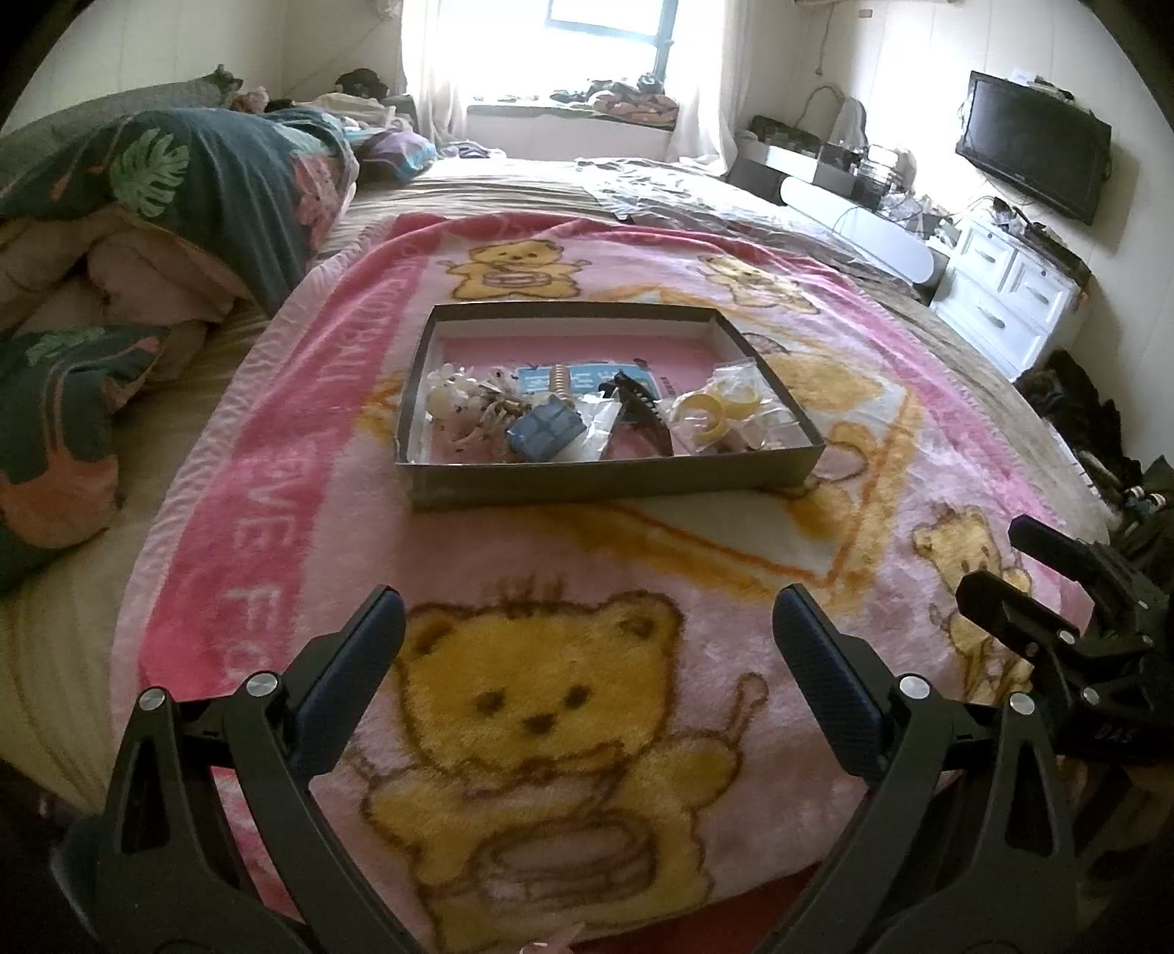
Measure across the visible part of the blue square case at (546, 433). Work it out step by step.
Actual size ≈ 3.4 cm
Opposite edges: (527, 411), (561, 450)
Apparent size = √((561 − 527)² + (450 − 411)²) = 52 px
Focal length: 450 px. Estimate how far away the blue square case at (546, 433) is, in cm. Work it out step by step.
Depth = focal length × actual size ÷ apparent size = 450 × 3.4 ÷ 52 = 29.4 cm
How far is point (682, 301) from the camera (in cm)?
55.3
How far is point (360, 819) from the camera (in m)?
0.142
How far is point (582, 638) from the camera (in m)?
0.224
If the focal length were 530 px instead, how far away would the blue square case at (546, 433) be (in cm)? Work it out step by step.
Depth = focal length × actual size ÷ apparent size = 530 × 3.4 ÷ 52 = 34.7 cm
